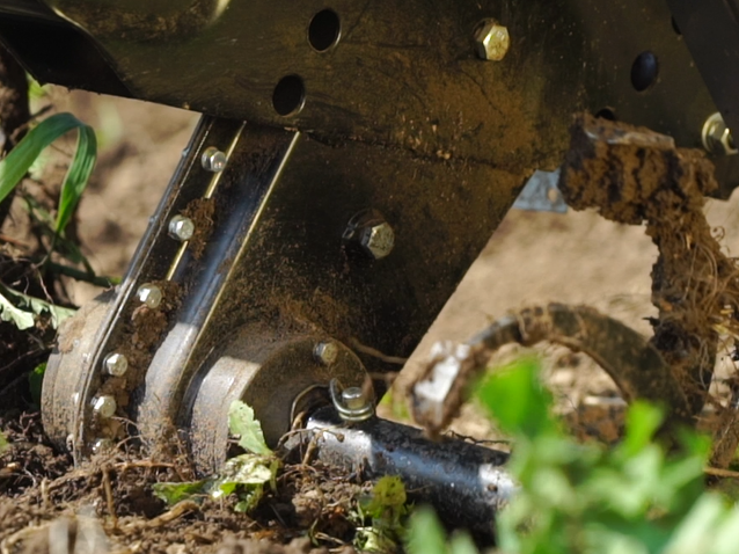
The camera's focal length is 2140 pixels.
Query: Between the grass blade at (7, 181) and the metal shaft at (418, 465), which is nearer the lens?
Result: the metal shaft
Query: Estimate how far the grass blade at (7, 181) lies from the metal shaft at (418, 465) in the physical scene. Measure in millimeters.
Result: 244 mm
Query: The surface at (333, 269) and the surface at (321, 474): distance? Measure in millimeters.
Result: 93 mm
Query: What's the depth to the surface at (699, 249)? Measure in millimeters.
Result: 838 mm
Query: Is the surface at (321, 474) less than 700 mm away from where the picture was taken?
Result: no
Query: How far back from the lens is the surface at (417, 198)? Measure in millimeters.
Result: 891 mm
Query: So how far away from us is the surface at (333, 269) in this picture? Measure in millimeters.
Result: 880 mm
